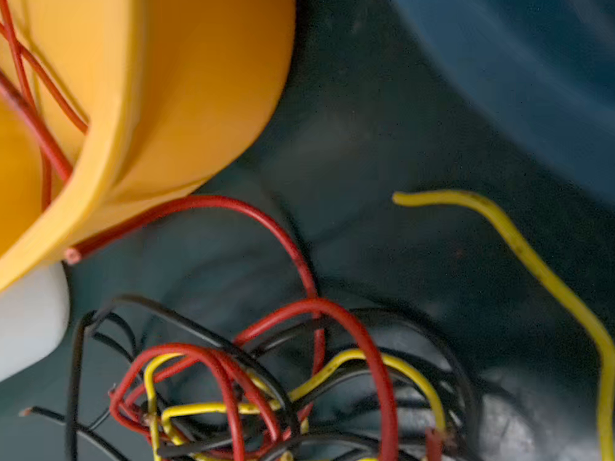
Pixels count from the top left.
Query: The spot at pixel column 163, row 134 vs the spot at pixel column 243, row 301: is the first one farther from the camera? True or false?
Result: False
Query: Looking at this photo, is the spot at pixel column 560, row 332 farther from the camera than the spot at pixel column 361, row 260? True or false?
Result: False
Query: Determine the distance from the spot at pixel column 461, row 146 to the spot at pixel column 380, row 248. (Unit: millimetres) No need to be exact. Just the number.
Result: 32
